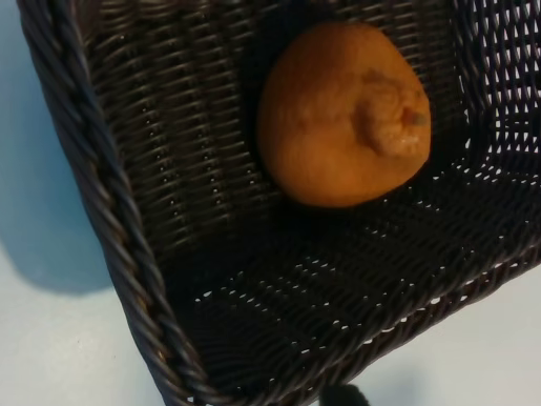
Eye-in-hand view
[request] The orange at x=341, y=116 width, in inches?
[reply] Just about 3.0 inches.
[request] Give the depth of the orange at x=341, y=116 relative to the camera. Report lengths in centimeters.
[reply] It's roughly 22.8 centimeters from the lens.
